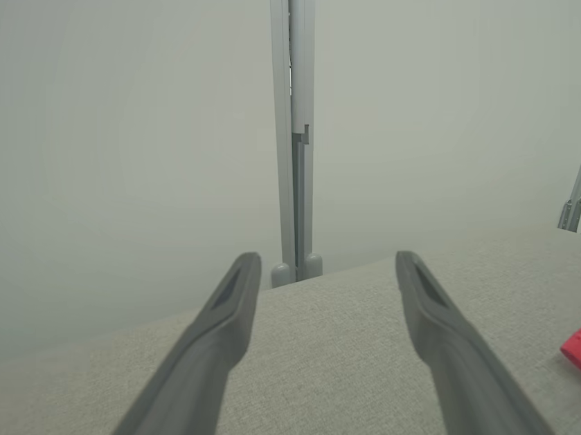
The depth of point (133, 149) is 0.513 m.
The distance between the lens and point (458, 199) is 0.814 m.
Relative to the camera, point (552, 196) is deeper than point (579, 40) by 0.165 m.
